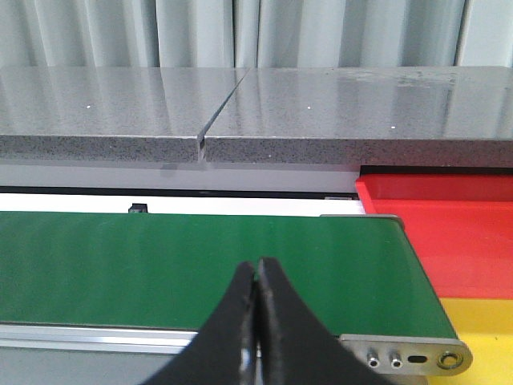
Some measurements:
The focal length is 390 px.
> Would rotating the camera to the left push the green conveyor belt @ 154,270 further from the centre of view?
no
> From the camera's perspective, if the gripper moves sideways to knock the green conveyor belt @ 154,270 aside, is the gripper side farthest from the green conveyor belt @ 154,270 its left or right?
right
